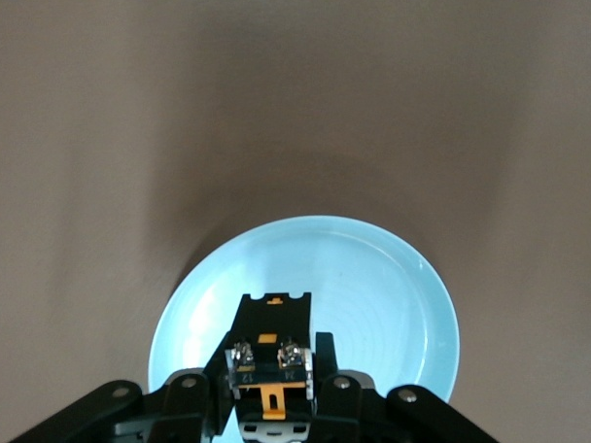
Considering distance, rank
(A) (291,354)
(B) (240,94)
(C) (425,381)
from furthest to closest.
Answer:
(C) (425,381)
(B) (240,94)
(A) (291,354)

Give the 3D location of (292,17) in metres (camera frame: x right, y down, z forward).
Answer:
(-0.002, -0.109, 0.201)

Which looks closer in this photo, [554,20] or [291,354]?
[291,354]

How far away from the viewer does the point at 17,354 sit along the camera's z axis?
0.693 ft

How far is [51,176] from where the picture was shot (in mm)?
198

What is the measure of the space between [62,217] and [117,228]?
0.092 ft

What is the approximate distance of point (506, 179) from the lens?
0.776 feet

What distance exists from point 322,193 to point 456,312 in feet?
0.402

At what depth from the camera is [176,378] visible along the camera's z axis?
12.0cm

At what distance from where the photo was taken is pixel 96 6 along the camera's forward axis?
18.7 cm

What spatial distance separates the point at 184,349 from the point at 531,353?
237 millimetres

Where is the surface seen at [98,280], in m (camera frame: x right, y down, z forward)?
(-0.110, 0.033, 0.210)

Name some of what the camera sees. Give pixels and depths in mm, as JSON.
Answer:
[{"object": "light blue plate", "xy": [375, 289], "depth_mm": 226}]

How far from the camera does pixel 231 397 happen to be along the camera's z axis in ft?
0.436

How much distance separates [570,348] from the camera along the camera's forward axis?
26.8 centimetres

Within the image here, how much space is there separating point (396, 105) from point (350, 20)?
0.173ft

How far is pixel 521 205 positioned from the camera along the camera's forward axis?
241 millimetres
